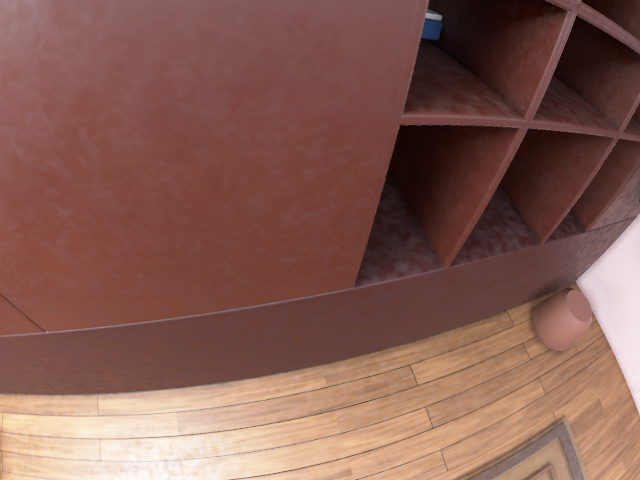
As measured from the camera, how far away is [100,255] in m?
0.636

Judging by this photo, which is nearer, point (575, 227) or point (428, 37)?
point (428, 37)

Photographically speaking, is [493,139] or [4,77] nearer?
[4,77]

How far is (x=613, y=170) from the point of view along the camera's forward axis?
43.12 inches

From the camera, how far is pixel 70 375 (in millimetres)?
1144

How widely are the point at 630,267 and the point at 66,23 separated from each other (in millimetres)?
2909

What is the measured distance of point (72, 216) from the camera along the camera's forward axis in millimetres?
529

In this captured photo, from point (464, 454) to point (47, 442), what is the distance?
234.0 cm

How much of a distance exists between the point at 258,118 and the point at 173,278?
19.01 inches

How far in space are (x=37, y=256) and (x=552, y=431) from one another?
8.122ft

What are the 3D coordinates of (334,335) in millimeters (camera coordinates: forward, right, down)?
(1357, 62, 406)

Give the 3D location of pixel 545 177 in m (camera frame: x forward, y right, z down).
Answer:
(1.150, 0.955, -0.265)

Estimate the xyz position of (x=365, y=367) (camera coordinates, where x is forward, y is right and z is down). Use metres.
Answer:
(1.689, 0.248, 0.695)

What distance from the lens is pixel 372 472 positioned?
1.331 meters

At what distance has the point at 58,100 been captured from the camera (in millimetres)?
356

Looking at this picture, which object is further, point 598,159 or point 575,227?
point 575,227

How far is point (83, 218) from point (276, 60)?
0.481 meters

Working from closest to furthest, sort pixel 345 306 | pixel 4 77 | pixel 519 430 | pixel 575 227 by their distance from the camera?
pixel 4 77
pixel 345 306
pixel 575 227
pixel 519 430

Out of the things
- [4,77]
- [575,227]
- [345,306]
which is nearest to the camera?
[4,77]

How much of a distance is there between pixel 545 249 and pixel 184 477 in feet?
6.795

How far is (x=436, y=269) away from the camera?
112.4cm

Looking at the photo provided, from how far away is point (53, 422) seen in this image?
1.244 m

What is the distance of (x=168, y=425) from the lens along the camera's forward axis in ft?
4.551
